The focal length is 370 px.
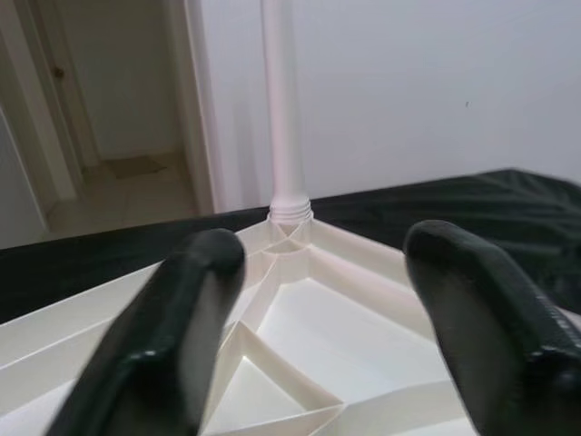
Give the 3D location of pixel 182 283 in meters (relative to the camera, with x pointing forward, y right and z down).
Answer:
(0.068, -0.020, 0.012)

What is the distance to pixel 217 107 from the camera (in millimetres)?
616

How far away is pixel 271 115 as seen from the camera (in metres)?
0.388

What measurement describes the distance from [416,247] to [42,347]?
293 mm

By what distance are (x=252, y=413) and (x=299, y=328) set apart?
93 millimetres

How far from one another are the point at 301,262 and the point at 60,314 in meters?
0.223

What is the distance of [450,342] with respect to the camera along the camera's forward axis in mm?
79

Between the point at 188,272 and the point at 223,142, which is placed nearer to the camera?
the point at 188,272

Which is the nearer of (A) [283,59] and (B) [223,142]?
(A) [283,59]

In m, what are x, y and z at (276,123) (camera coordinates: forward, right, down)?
(0.388, -0.018, -0.098)

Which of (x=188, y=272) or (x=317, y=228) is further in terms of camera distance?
(x=317, y=228)

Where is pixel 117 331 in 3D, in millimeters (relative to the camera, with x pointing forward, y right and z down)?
(61, -29, 19)

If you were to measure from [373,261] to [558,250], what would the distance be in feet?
0.781

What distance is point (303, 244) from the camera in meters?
0.416

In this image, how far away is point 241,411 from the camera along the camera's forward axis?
0.236 m

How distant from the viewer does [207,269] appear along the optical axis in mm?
75

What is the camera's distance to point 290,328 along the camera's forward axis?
31.6 centimetres

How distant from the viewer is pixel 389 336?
0.303 meters

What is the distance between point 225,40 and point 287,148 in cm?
29.0

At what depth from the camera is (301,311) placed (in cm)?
33.9

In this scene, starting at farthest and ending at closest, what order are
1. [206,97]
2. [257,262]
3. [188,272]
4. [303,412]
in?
[206,97] > [257,262] > [303,412] > [188,272]

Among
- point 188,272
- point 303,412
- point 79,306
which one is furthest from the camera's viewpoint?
point 79,306

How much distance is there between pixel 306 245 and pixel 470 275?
1.135 feet
